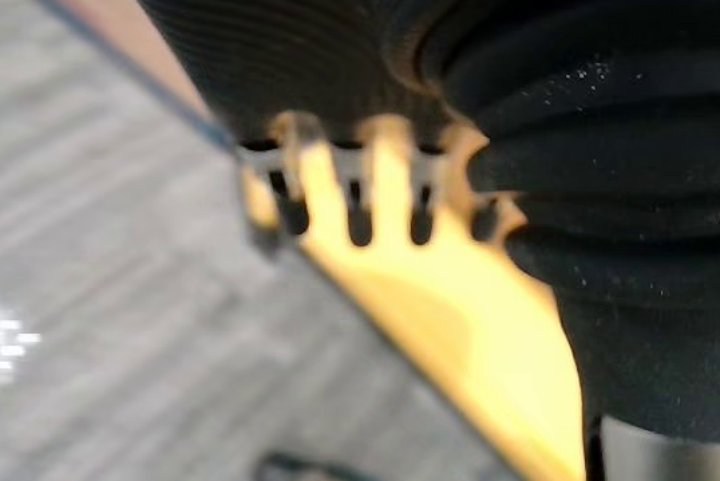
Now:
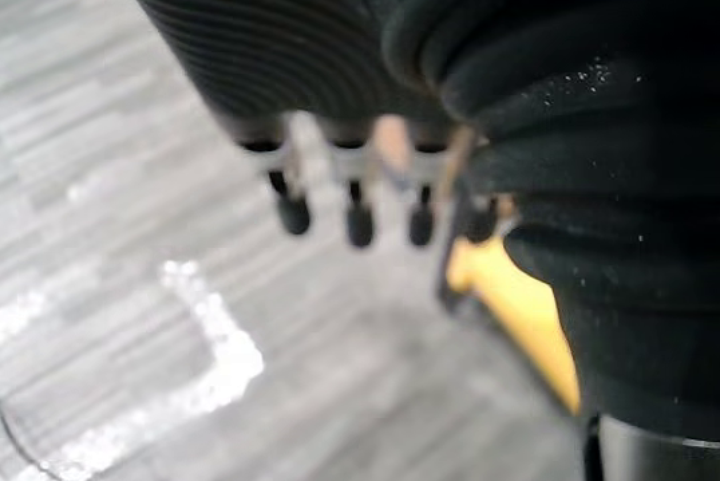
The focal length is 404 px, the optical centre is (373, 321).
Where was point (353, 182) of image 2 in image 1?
on the gripper
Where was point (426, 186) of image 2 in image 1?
on the gripper
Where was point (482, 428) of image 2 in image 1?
[312, 372]
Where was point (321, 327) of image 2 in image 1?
[115, 287]
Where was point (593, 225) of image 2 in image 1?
on the gripper
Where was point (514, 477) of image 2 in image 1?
[346, 414]
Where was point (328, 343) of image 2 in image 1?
[126, 305]
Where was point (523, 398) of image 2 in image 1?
[350, 337]
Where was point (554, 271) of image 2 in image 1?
on the gripper
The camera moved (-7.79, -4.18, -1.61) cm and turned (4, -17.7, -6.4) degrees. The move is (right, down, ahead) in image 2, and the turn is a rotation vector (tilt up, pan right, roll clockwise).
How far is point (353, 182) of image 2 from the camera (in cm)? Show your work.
Same point in image 1: it moves with the camera, so can't triangulate
Depth ≈ 15.7 cm
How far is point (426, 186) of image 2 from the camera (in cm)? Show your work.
Same point in image 1: it moves with the camera, so can't triangulate
Depth ≈ 15.1 cm
